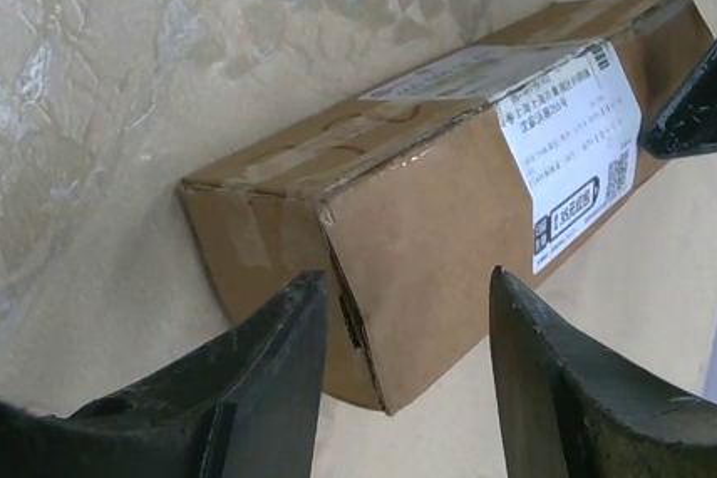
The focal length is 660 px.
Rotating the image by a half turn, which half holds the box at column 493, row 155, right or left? left
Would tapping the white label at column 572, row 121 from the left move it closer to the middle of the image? no
